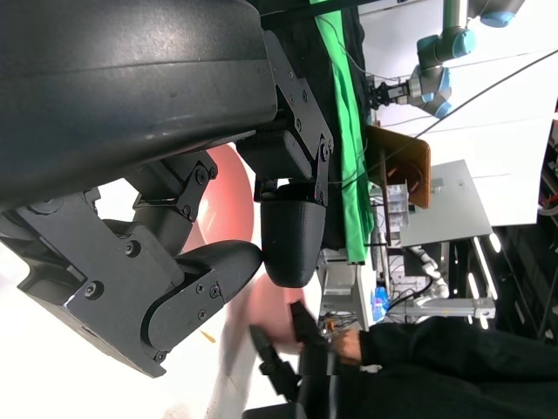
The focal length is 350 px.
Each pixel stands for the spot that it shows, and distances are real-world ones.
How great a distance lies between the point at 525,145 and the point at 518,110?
0.816 ft

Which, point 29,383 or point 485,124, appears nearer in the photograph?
point 29,383

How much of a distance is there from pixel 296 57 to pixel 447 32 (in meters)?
0.653

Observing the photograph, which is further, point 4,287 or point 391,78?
point 391,78

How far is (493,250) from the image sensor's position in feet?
14.891

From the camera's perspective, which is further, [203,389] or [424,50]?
[424,50]

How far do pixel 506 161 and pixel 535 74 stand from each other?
554 mm

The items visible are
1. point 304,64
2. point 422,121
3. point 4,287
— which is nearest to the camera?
point 4,287

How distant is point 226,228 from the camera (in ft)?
1.380

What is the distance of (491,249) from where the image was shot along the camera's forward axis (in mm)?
4558

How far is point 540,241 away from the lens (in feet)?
12.969

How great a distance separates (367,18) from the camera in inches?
59.95

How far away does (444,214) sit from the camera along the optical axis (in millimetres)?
1568

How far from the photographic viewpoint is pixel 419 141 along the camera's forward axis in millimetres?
1140

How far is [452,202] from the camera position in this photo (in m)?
1.588

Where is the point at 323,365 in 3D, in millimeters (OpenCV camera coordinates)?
(40, 156, 344)

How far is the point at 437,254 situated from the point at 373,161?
1.983m

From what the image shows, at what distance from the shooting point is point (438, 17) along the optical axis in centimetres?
150.1

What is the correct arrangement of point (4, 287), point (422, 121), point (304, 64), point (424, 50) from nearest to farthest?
1. point (4, 287)
2. point (304, 64)
3. point (424, 50)
4. point (422, 121)

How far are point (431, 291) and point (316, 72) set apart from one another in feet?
8.002

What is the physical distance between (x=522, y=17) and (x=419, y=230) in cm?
124.2

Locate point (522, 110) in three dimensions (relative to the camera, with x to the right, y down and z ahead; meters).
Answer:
(1.405, -0.583, 2.014)

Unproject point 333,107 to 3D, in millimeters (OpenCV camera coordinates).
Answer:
(140, -287, 976)
